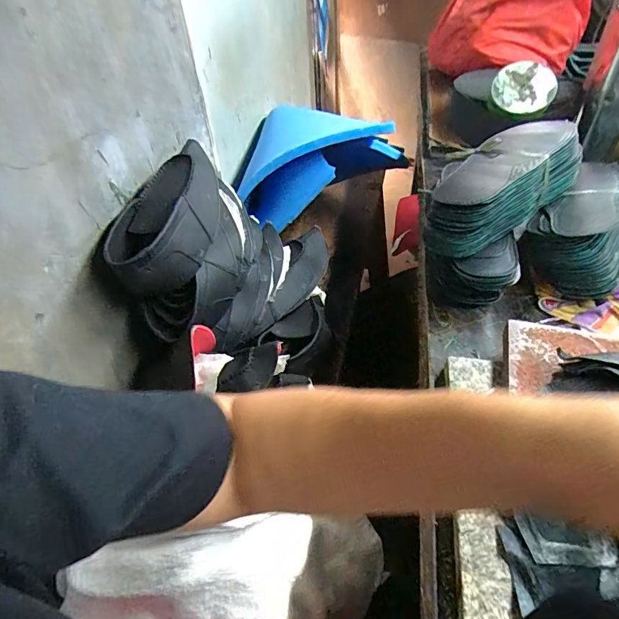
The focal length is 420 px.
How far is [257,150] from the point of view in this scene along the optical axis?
42.01 inches

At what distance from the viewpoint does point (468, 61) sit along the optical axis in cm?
94.9

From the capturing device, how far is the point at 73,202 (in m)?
0.575

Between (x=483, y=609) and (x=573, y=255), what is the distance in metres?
0.384

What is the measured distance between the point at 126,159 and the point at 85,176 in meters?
0.092

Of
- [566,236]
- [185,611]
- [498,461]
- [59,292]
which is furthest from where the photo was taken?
[59,292]

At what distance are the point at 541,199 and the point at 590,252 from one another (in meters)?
0.094

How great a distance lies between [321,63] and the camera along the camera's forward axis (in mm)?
2340

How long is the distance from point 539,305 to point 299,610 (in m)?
0.453

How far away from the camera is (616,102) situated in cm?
69.4

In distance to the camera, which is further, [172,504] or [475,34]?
[475,34]

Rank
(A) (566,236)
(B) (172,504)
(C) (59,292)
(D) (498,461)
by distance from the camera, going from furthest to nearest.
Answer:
(C) (59,292)
(A) (566,236)
(B) (172,504)
(D) (498,461)

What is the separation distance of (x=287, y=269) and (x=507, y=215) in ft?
1.419

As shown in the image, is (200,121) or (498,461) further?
(200,121)

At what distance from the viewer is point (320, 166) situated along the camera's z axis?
84.7 cm

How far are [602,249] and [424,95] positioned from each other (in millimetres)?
758

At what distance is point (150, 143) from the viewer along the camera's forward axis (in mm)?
719

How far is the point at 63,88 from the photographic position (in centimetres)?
53.5

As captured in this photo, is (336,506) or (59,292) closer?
(336,506)

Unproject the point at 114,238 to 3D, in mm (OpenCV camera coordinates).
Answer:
(-288, -104, 619)

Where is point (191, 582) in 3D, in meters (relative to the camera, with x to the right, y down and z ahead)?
(-0.119, 0.276, 0.409)

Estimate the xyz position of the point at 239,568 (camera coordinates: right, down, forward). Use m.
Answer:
(-0.072, 0.269, 0.420)

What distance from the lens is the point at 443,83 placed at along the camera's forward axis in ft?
3.346
